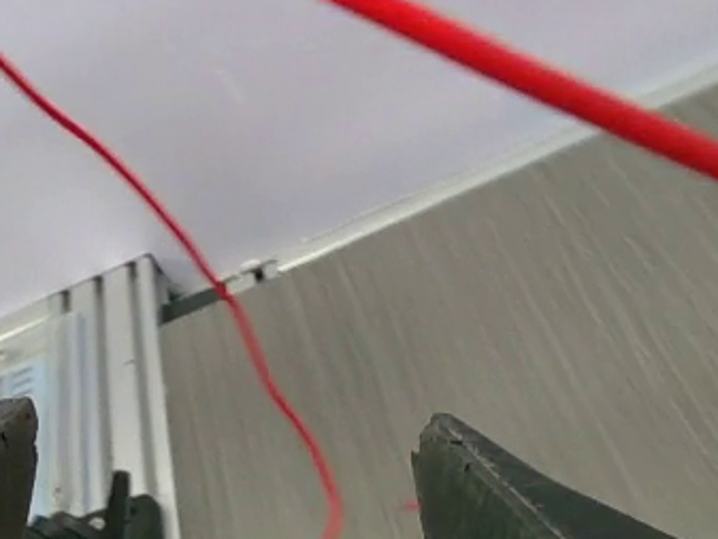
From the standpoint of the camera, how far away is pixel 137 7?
0.499 m

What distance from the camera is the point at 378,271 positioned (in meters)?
0.541

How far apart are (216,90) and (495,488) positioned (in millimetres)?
479

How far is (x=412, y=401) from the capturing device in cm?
47.0

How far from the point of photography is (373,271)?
1.777ft

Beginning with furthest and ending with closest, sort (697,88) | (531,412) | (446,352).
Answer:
1. (697,88)
2. (446,352)
3. (531,412)

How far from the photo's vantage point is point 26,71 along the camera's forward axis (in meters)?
0.507

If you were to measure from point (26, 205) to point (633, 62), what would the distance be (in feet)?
1.421

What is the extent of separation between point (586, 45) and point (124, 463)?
410mm

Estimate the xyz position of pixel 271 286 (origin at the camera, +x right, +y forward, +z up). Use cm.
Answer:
(-6.0, 56.3, -1.2)

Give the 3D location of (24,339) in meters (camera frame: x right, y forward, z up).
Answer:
(-0.255, 0.607, -0.053)

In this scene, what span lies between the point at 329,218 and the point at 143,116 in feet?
0.537

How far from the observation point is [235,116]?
0.566m

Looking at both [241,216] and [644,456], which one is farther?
[241,216]

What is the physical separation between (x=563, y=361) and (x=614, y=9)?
0.255 metres

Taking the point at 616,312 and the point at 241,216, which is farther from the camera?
the point at 241,216

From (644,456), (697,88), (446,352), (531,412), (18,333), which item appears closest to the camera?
(644,456)

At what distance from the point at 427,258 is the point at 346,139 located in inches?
4.63

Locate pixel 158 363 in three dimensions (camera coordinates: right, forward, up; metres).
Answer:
(-0.135, 0.548, -0.063)

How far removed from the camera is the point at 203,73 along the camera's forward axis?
54.0cm

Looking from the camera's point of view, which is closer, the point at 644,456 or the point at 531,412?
the point at 644,456

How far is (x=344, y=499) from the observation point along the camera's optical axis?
0.441m

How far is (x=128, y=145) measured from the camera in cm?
56.1
